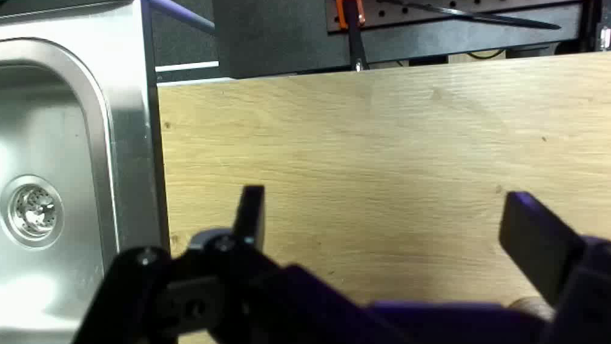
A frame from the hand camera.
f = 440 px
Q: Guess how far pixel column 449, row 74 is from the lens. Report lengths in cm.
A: 40.4 centimeters.
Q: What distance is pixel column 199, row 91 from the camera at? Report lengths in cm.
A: 44.8 centimeters, roughly.
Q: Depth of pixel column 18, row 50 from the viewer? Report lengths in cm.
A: Roughly 49.8 centimeters from the viewpoint.
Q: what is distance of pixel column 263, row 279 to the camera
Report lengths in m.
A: The camera is 0.096 meters from pixel column 263, row 279.
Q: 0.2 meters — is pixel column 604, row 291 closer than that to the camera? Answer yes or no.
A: yes
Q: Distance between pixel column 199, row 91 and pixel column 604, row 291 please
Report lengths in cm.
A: About 40.7 centimeters, straight-line.
